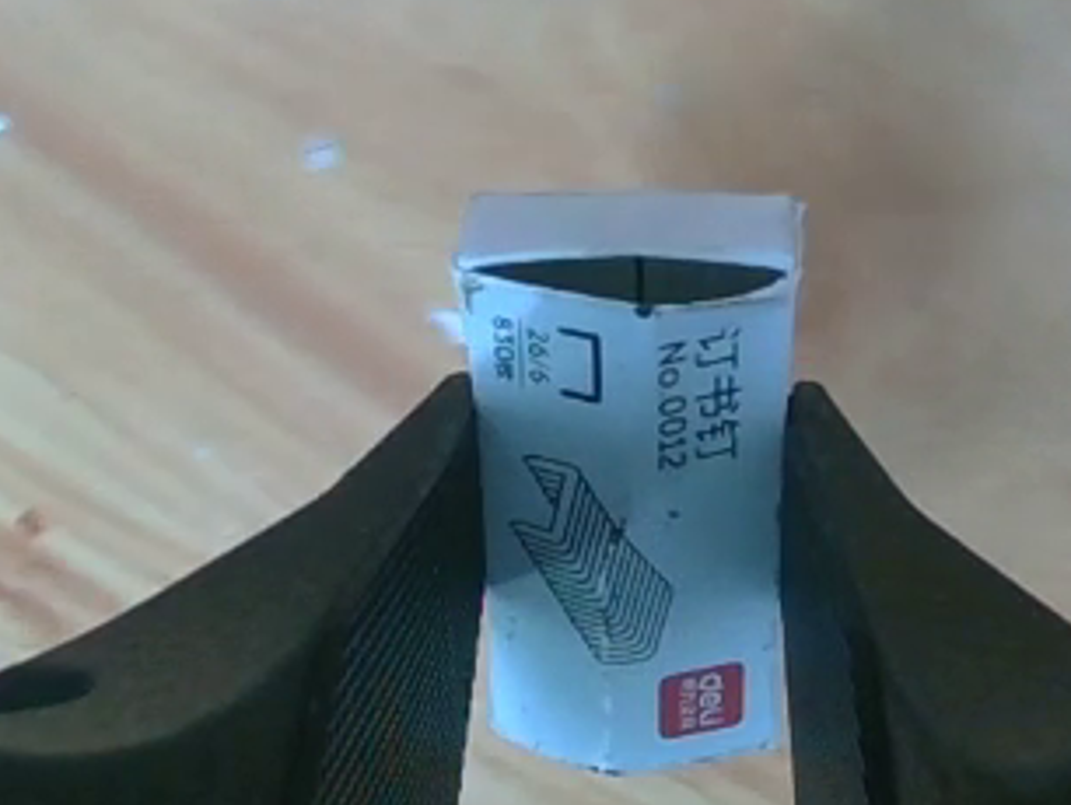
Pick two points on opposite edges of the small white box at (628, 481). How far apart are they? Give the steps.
Actual size ≈ 5.6 cm
Edges: (628, 194), (628, 771)
Size in the image = 771 − 194 = 577 px
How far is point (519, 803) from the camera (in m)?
0.216
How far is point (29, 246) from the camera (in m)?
0.184
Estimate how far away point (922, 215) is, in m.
0.170
